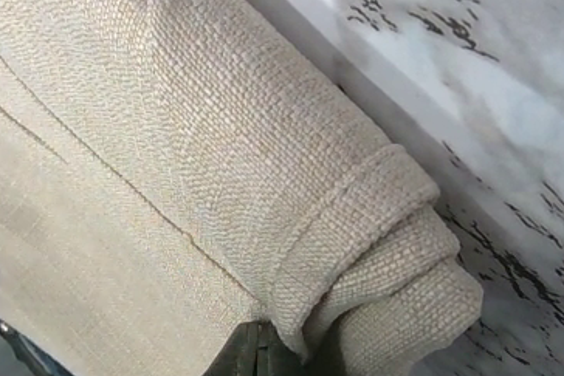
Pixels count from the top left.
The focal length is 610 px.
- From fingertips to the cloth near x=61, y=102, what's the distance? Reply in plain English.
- From the end effector fingertips to the cloth near x=61, y=102 it is 0.072 m.
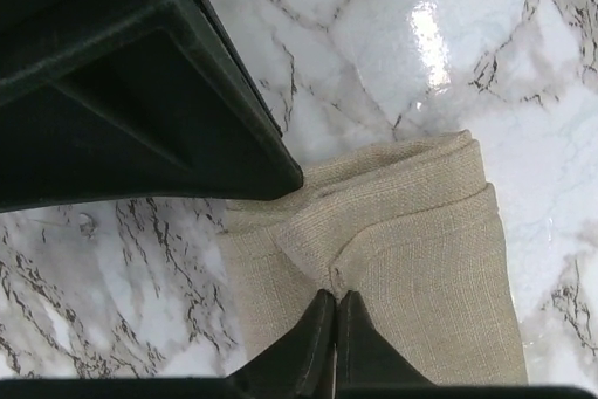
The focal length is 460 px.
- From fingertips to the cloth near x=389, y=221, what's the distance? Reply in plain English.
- From the end effector fingertips to the cloth near x=389, y=221 it is 0.033 m.
